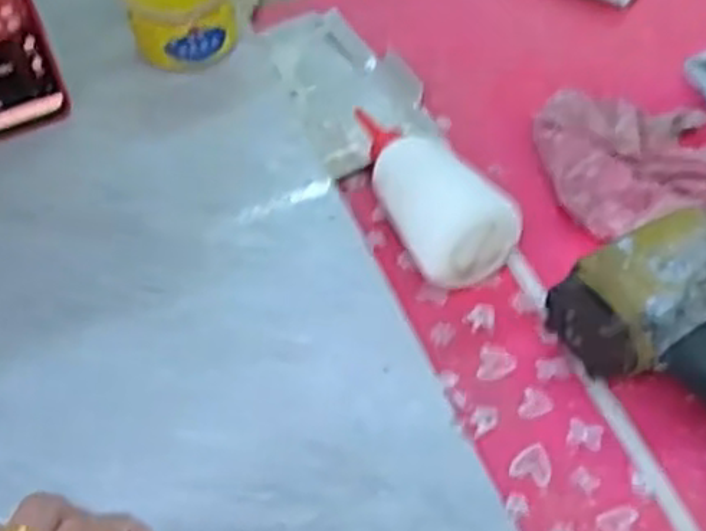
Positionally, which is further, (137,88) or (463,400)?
(137,88)

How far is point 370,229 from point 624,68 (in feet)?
0.771

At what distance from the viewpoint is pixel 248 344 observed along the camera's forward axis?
56.3 centimetres

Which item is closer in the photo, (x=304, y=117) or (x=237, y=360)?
(x=237, y=360)

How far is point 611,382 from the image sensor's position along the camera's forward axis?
543mm

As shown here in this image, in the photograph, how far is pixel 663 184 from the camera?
0.614 m

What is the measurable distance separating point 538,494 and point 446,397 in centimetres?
7.2

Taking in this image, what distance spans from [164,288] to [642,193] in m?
0.305

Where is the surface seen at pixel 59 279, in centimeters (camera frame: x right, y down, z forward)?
(-18.5, 0.9, 59.1)

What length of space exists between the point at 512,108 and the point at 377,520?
13.02 inches

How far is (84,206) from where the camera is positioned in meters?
0.612

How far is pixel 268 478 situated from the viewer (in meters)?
0.508

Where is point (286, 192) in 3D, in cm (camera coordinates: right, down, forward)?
(-4.4, -4.8, 62.9)

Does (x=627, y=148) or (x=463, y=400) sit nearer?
(x=463, y=400)

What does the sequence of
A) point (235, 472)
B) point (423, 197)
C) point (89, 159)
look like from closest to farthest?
1. point (235, 472)
2. point (423, 197)
3. point (89, 159)

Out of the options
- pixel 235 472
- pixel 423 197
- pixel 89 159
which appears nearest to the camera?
pixel 235 472

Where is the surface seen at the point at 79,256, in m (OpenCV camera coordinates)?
(-0.174, -0.005, 0.597)

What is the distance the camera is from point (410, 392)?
1.766 feet

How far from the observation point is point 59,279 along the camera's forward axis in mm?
591

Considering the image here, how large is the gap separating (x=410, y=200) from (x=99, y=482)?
0.802 feet

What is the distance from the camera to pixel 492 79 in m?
0.710

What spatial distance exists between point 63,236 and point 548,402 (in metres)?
0.318

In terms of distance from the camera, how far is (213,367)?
1.826 ft
